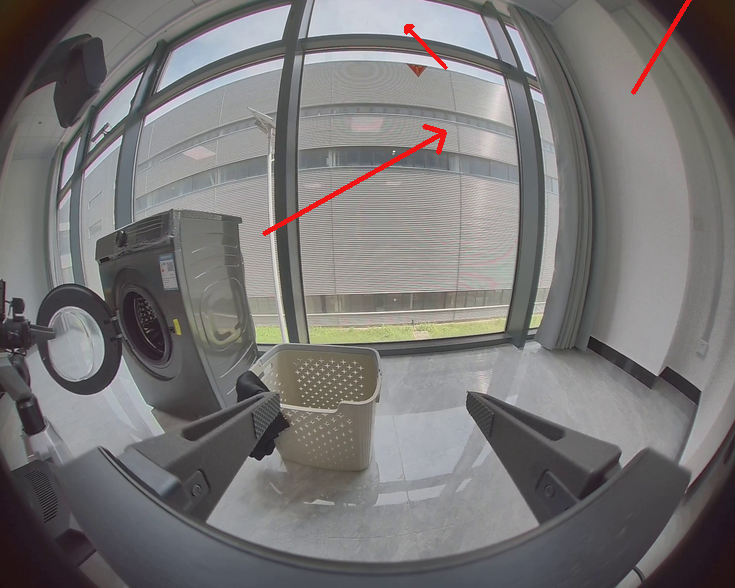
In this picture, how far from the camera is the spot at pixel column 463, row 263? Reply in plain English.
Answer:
That's 114.4 cm.
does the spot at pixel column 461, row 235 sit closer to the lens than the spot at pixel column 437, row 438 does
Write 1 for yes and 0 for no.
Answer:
0
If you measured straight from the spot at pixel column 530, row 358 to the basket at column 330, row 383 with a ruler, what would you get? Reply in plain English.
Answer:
Around 124.3 cm, point to point.
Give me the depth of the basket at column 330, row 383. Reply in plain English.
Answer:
69.0 cm or so.
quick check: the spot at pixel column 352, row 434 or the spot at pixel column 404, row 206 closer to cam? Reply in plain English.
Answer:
The spot at pixel column 352, row 434, it seems.
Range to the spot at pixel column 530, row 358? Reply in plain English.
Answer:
Somewhere near 102.9 cm.
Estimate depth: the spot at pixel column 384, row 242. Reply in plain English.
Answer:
Roughly 107.8 cm.
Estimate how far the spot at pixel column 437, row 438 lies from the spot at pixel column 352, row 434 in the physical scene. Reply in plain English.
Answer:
Best guess: 39.3 cm.
